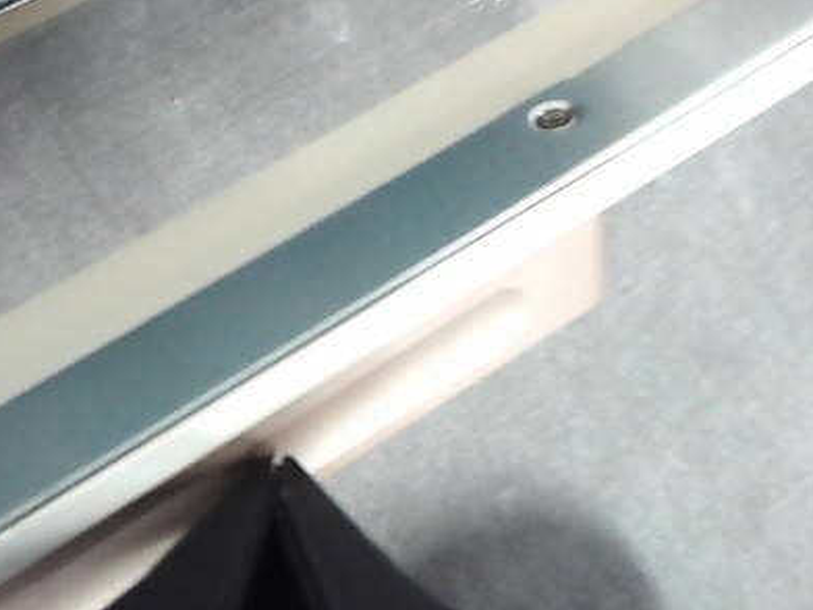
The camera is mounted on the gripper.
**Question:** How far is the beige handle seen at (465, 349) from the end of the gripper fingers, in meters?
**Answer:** Looks like 0.040 meters.

